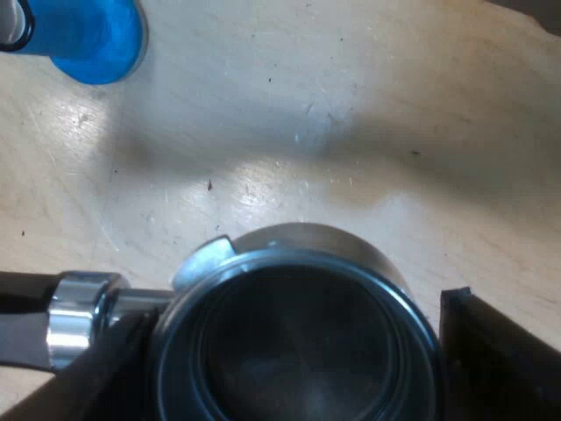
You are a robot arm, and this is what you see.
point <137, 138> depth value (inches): 11
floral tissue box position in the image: Not found
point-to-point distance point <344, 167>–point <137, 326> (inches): 7
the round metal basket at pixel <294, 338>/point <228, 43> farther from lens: point <228, 43>
